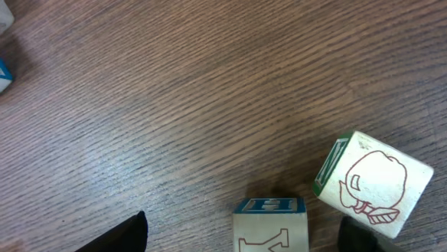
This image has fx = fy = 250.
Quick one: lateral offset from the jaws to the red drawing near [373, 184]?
4.7 centimetres to the right

